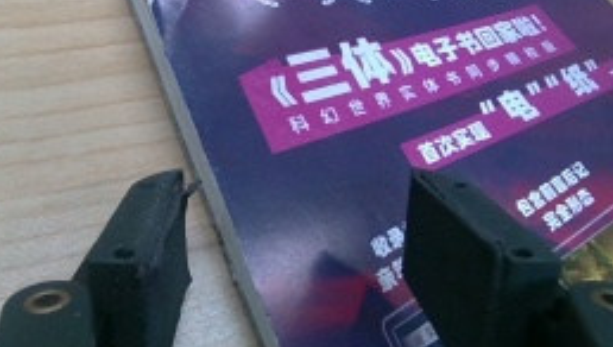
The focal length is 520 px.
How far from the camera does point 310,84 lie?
139 millimetres

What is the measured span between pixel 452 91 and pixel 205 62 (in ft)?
0.243

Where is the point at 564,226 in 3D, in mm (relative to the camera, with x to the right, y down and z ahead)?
(66, 14, 142)

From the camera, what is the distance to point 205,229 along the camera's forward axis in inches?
4.71

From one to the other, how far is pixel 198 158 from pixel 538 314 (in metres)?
0.076

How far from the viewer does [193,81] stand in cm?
12.4

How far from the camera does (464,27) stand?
0.178m

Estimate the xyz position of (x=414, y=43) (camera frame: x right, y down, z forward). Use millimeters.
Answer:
(33, -40, 165)

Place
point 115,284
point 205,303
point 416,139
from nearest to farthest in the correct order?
point 115,284 → point 205,303 → point 416,139

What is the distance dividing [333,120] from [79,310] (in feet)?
0.290

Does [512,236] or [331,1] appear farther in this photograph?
[331,1]

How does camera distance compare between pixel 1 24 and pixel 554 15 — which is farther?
pixel 554 15

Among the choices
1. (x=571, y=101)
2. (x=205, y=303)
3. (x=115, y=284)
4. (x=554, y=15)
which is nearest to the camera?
(x=115, y=284)

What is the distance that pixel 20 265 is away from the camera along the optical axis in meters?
0.100

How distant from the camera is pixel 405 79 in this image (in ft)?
0.505

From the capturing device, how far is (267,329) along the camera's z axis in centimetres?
10.3

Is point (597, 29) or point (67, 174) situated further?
point (597, 29)

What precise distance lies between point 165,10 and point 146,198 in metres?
0.070

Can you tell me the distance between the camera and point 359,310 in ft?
0.359

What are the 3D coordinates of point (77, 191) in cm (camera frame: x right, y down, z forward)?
(-5.3, 0.4, 11.3)

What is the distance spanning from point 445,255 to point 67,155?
3.40 inches

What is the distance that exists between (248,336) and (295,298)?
1.5cm

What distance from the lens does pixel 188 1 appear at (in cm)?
13.8
